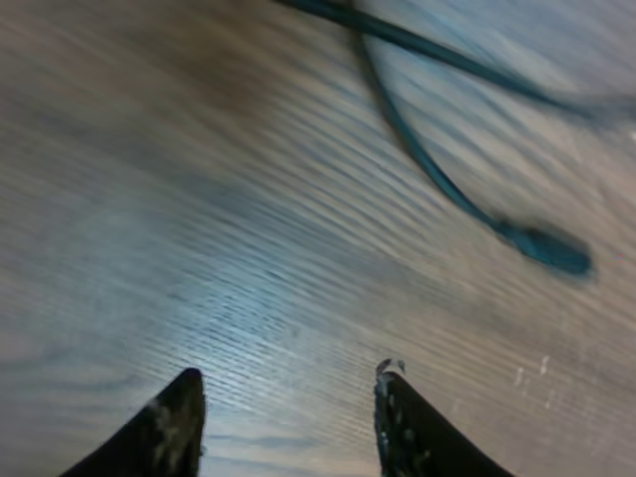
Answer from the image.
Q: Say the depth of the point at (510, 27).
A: 0.119 m
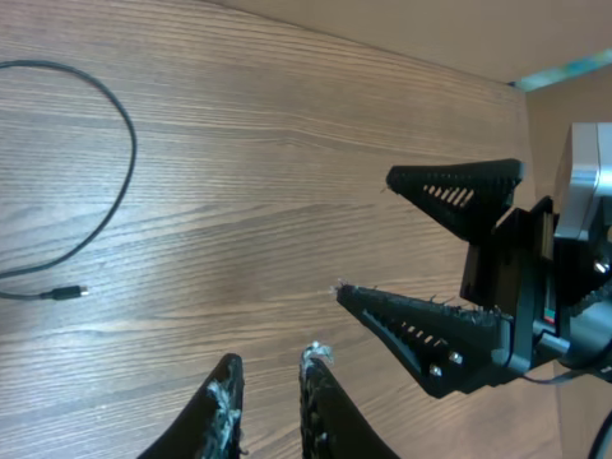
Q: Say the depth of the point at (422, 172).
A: 0.273 m
